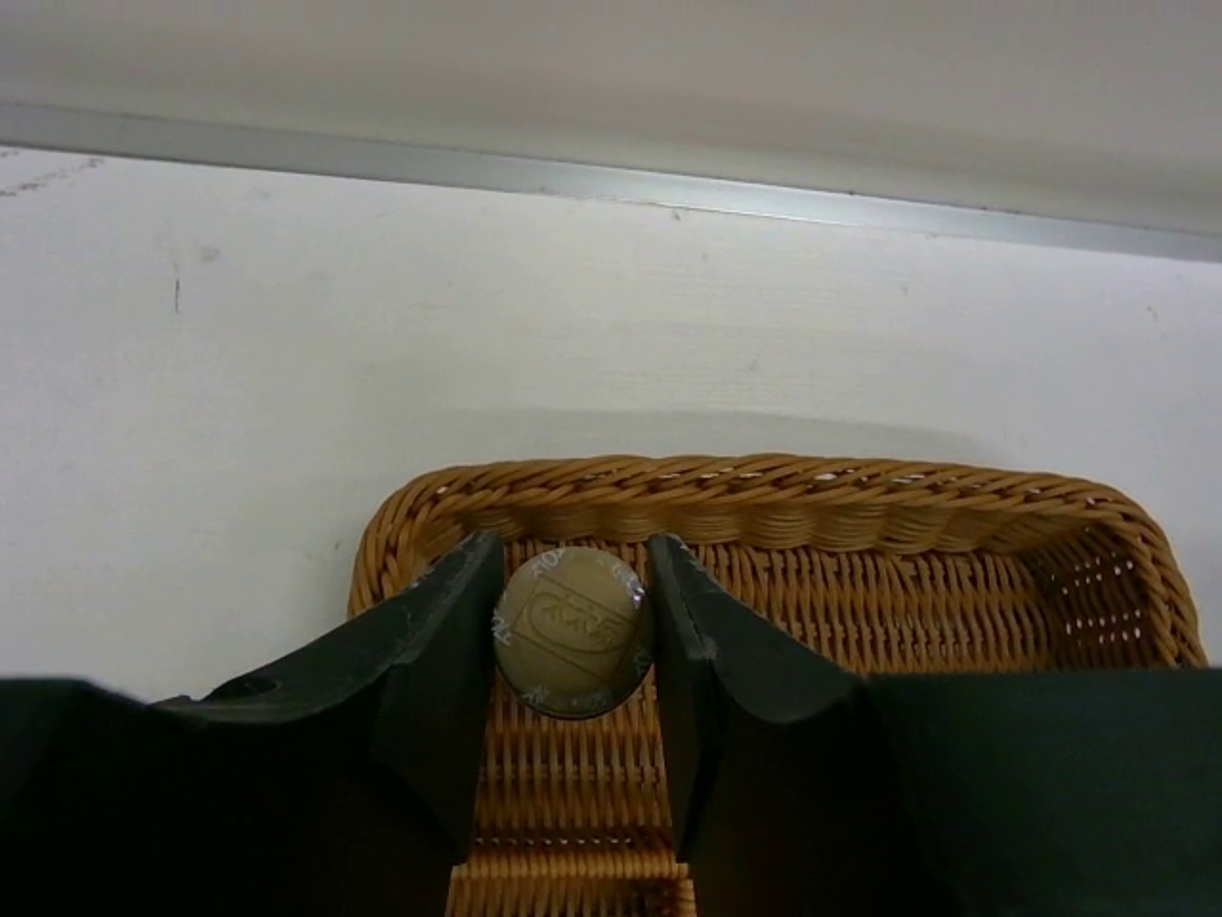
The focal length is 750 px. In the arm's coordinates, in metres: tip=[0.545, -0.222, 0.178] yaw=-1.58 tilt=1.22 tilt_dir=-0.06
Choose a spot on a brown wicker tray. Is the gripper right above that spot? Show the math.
Brown wicker tray: pixel (898, 564)
Where the gripper would land: (573, 551)
Error right in the picture ≈ 0.153 m
Error up in the picture ≈ 0.030 m
Picture right, in the arm's axes = (cos(yaw), sin(yaw)) = (cos(-1.58), sin(-1.58)) = (-0.009, -1.000)
Picture up, in the arm's axes = (-sin(yaw), cos(yaw)) = (1.000, -0.009)
Move = error right · picture right + error up · picture up = 0.153 · (-0.009, -1.000) + 0.030 · (1.000, -0.009) = (0.029, -0.153) m
Goal = tip + move = (0.545, -0.222) + (0.029, -0.153) = (0.574, -0.375) m
Distance to move = √(0.029² + (-0.153)²) = 0.156 m
Lined up (within 0.02 m)? 0.156 ≥ 0.02, so no
